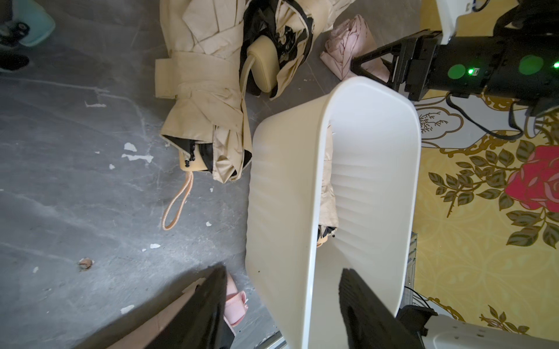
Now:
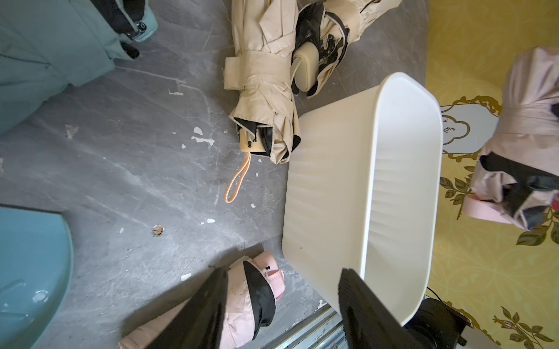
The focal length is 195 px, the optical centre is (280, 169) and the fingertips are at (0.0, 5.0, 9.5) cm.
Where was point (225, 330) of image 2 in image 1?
out of view
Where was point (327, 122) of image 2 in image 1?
[281, 133]
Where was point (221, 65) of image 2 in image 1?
[156, 68]
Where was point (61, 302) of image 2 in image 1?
out of view
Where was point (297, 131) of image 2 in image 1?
[247, 144]
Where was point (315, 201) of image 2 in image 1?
[270, 223]
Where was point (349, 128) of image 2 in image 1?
[297, 145]
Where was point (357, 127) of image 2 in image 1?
[304, 146]
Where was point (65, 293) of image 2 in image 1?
out of view
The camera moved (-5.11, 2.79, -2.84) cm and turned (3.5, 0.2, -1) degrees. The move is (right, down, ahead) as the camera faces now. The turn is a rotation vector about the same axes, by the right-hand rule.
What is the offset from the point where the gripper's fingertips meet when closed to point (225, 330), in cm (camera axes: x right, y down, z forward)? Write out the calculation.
Same point in image 1: out of view, so can't triangulate
Estimated depth ≈ 18.8 cm
Right of the camera ≈ -5.4 cm
Down from the camera ≈ 14.6 cm
From the fingertips = (right, down, depth) - fingertips = (-5.4, 14.6, 18.8) - (0.0, 5.0, 9.5) = (-5.4, 9.6, 9.3) cm
If I closed now, would that point be between the fingertips? no
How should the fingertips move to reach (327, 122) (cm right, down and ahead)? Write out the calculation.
Same point in image 1: (281, 133)
Lens distortion: small
Corrected for the turn = (281, 133) rotated by (-3.5, -0.2, 1) degrees = (281, 145)
Disparity in x = 281 - 327 = -46 px
Pixels from centre = 281 - 280 = 1 px
Depth = (focal length × move right - pixels from centre × move ahead) / disparity = (195 × (-5.11) - 1 × (-2.84)) / (-46) = (-996.45 - (-2.84)) / (-46) = -993.61 / (-46) = 21.6 cm
Right of the camera ≈ 5.1 cm
Down from the camera ≈ -4.8 cm
From the fingertips = (right, down, depth) - fingertips = (5.1, -4.8, 21.6) - (0.0, 5.0, 9.5) = (5.1, -9.8, 12.1) cm
If I closed now, would that point be between the fingertips? no
